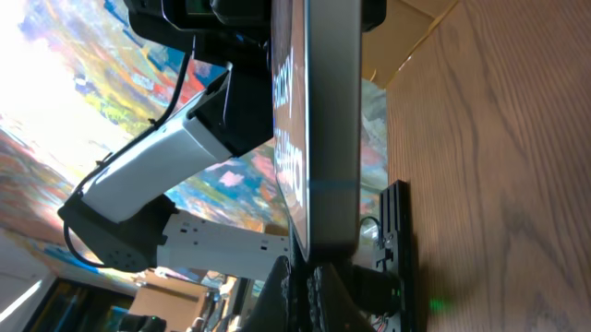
What's the range from the camera to the spot at [381, 104]? Give it in centimeters. Round it. Say it as you would aloud.

eighty-seven centimetres

In this photo, does the spot at [90, 112] lie less than 50 centimetres from the point the shot was taken from? Write 1 for yes and 0 for no.

0

Between the spot at [549, 261] and the spot at [556, 34], how far is it? Give it in centimeters. Round it. Say it as you would aloud.

twenty-eight centimetres

How far back from the lens is the spot at [549, 261]? Give it in centimeters. Round it. Say it as you would aloud.

twenty-nine centimetres

Tell which is farther away: the spot at [65, 217] or the spot at [73, 41].

the spot at [73, 41]

I want to know how far the spot at [170, 115] is from the camera. Give it in centimeters. Round it. Say it as you would aloud.

twenty-nine centimetres

Along the viewing direction, how far away is the spot at [556, 34]? Give it in centimeters. Round it. Say it as you would aloud.

thirty-seven centimetres

Could you tell me how far apart the spot at [65, 217] and the spot at [73, 41] really are? Give it in centimeters. Round it. Say it as you would aloud.

eighty-six centimetres

